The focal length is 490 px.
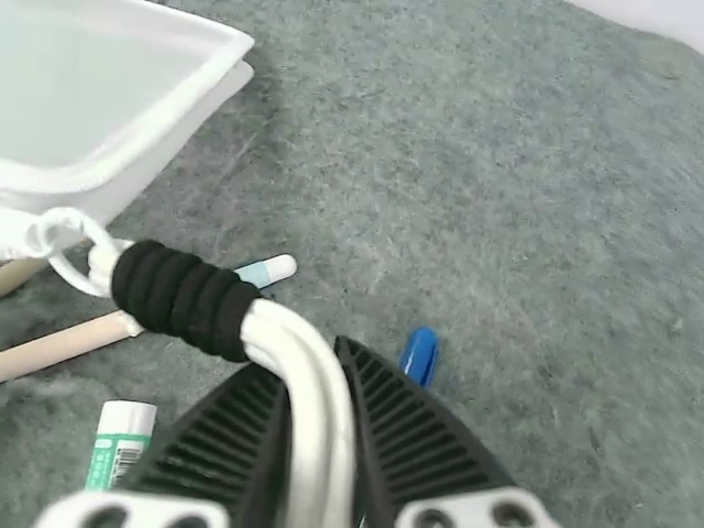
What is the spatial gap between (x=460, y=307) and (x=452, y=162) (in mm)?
96

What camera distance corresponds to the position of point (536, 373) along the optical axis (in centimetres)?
23.8

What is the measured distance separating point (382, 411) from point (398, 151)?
0.713 ft

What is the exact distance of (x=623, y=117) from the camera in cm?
32.7

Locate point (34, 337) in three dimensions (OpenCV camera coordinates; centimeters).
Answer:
(-14.3, 3.2, 21.7)

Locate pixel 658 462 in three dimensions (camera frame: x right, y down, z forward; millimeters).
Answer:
(136, 91, 227)

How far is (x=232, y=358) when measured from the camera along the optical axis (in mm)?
112

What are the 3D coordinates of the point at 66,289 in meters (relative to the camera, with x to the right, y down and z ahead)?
(-0.135, 0.011, 0.227)

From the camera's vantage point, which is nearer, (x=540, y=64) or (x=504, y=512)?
(x=504, y=512)

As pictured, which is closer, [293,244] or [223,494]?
[223,494]

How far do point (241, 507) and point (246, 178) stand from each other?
0.696 feet

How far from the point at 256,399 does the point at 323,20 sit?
12.01 inches

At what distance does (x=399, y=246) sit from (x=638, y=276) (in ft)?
0.432

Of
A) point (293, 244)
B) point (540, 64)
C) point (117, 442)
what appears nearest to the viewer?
point (117, 442)

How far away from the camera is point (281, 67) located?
1.033ft

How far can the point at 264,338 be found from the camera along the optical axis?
0.109 meters

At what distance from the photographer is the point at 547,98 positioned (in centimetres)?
33.1

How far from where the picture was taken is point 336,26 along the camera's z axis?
1.110ft

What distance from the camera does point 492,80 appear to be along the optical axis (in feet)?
1.101

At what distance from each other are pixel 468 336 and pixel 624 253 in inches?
4.23

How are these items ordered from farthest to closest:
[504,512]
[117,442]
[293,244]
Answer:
[293,244] > [117,442] > [504,512]

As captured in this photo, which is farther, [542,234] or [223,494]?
[542,234]

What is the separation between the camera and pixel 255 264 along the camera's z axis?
23.7 centimetres
